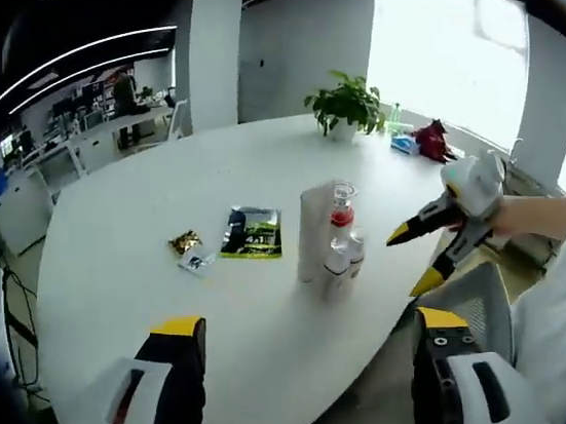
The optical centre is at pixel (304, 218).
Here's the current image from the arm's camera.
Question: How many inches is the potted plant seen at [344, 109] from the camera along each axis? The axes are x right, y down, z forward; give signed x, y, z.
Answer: (7.6, -18.8, 35.2)

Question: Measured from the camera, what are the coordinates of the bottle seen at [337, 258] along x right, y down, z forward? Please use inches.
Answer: (1.7, 2.1, 10.3)

